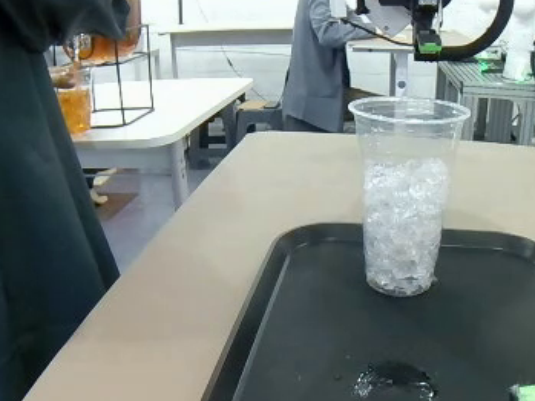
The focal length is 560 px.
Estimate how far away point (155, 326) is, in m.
0.405
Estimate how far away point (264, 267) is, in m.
0.459
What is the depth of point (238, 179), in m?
0.687
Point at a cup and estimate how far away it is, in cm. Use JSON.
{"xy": [406, 136], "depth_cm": 37.5}
